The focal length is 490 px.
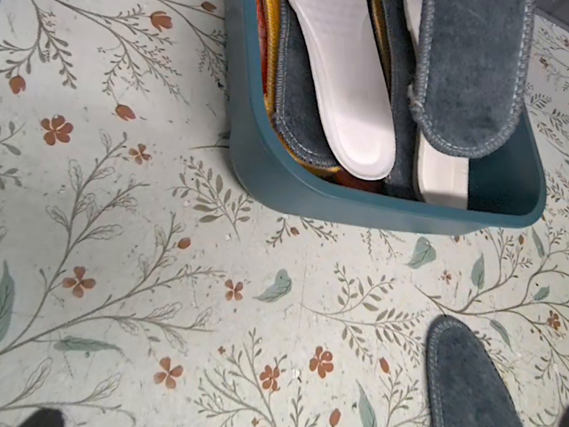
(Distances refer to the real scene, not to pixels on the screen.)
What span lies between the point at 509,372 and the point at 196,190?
26.6 cm

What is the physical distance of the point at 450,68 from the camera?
9.52 inches

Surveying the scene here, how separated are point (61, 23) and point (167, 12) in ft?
0.229

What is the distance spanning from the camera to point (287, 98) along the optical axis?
0.307 m

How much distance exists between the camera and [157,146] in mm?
297

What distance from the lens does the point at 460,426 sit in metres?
0.330

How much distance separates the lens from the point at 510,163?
0.376 metres

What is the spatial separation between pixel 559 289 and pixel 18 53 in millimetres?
453

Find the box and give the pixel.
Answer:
(367, 208)

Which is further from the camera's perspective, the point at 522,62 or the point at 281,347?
the point at 281,347

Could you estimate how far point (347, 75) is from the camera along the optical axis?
0.311m

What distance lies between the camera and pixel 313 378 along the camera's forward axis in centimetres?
30.0

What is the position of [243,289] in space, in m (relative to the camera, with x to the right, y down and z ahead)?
(-0.023, 0.039, 0.296)

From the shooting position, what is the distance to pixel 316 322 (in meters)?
0.313

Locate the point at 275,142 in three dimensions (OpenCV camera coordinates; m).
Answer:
(-0.004, -0.035, 0.250)

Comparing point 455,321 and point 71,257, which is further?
point 455,321

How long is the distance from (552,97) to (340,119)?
395 millimetres
